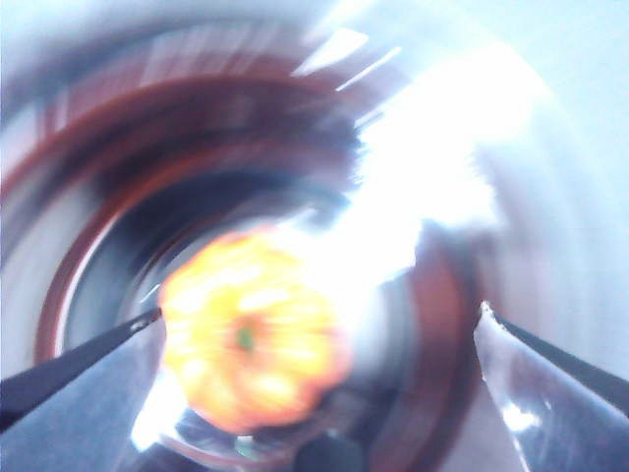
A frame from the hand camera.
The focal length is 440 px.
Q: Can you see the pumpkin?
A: yes
